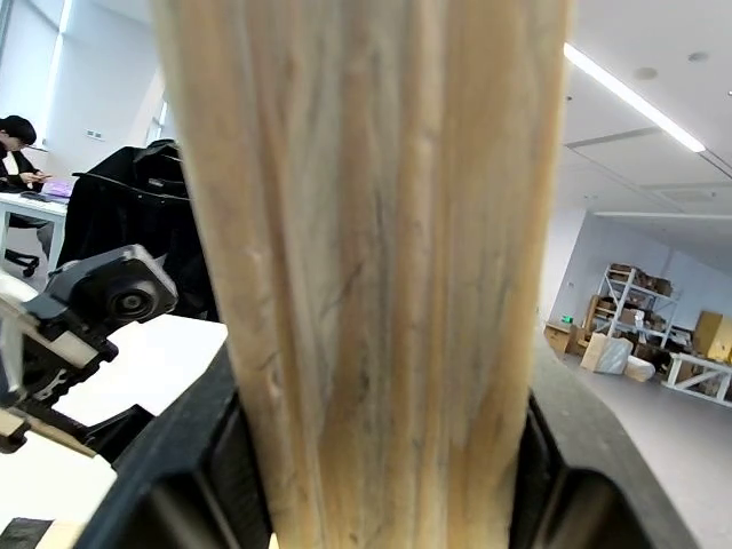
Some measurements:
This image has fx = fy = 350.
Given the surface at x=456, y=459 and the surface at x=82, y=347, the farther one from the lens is the surface at x=82, y=347.
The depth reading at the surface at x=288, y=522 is 0.068 m.
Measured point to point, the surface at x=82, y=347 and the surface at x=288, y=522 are 0.182 m apart.
